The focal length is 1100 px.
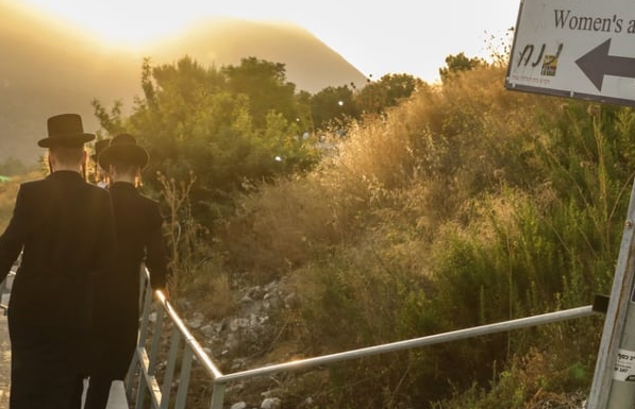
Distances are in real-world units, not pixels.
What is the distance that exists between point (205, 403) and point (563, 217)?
13.2ft

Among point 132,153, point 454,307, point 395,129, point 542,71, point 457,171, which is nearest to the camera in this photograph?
point 542,71

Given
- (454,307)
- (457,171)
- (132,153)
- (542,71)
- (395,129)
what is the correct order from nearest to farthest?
(542,71), (132,153), (454,307), (457,171), (395,129)

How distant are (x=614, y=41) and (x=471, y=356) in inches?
188

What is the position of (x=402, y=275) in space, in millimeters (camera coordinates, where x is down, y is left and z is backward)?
(629, -753, -9743)

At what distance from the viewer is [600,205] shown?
8027 mm

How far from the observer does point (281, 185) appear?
1545 centimetres

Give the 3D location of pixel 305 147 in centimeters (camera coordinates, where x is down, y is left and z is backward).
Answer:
(-96, 19, -1848)

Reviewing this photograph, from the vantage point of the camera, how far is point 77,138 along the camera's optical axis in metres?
5.76

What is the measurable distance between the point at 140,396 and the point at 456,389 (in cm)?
218

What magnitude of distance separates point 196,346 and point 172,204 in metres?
9.19

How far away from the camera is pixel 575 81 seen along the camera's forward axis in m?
3.46

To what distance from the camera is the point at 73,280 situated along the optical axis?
5596 mm

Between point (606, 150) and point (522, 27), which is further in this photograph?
point (606, 150)

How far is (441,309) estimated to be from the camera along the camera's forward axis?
27.6 ft

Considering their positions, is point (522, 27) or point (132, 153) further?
point (132, 153)

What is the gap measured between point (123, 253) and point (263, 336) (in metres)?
5.73

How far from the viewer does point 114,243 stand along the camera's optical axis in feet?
19.0

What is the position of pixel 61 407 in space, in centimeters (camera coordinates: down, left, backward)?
(102, 128, -565)

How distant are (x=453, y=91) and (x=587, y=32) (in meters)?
12.2

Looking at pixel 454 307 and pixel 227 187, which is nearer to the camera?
pixel 454 307

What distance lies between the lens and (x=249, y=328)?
40.5 ft

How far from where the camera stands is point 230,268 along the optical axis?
1453 centimetres
